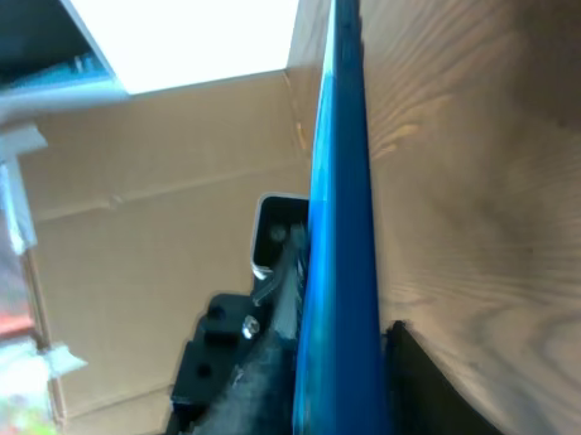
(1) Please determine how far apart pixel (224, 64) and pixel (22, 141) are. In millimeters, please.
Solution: Approx. 419 millimeters
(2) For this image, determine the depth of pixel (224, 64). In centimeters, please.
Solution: Approx. 86.1 centimeters
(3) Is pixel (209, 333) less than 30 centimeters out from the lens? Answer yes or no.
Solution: Yes
